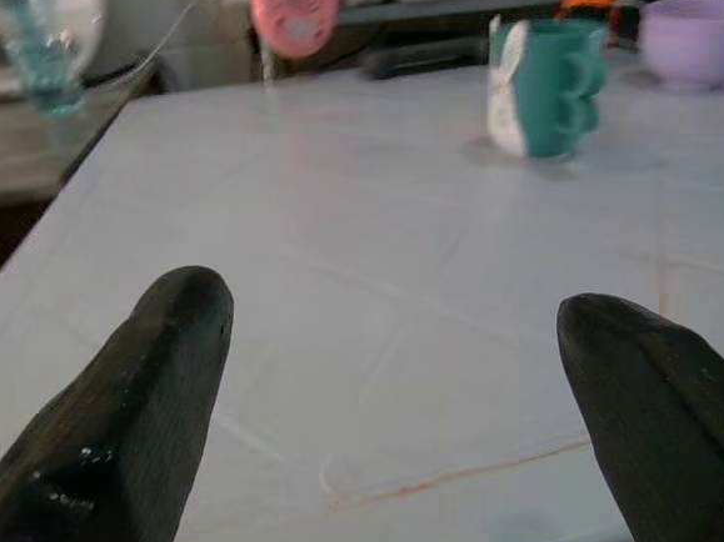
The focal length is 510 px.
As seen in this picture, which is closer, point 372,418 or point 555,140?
point 372,418

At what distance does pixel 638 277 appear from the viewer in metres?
0.259

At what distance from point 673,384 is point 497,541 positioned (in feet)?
0.332

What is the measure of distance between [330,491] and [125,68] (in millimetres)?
925

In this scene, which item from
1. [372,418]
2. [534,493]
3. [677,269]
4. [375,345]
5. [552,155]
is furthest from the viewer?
[552,155]

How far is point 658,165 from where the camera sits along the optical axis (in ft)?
1.244

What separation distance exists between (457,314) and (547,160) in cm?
21.6

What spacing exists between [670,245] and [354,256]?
17.9 cm

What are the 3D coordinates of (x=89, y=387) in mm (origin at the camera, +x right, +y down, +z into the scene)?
(-34, 15, 64)

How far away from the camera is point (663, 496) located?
0.069 m

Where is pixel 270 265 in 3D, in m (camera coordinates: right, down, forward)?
(-0.053, -0.003, 0.293)

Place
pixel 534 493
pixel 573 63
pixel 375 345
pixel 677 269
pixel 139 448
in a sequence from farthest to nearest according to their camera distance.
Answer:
pixel 573 63 > pixel 677 269 > pixel 375 345 > pixel 534 493 > pixel 139 448

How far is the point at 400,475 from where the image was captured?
6.66 inches

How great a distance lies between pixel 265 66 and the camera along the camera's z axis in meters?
0.756

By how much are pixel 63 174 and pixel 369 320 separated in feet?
1.262

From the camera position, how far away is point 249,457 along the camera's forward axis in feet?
0.590

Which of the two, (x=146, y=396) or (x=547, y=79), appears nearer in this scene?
(x=146, y=396)

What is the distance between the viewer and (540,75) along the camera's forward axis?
1.160 ft

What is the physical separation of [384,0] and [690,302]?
695mm

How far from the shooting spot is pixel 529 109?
37.0cm

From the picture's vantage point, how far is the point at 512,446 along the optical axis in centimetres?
17.5

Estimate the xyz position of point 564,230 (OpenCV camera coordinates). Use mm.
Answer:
(123, -25, 305)

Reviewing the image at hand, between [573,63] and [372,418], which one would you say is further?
[573,63]
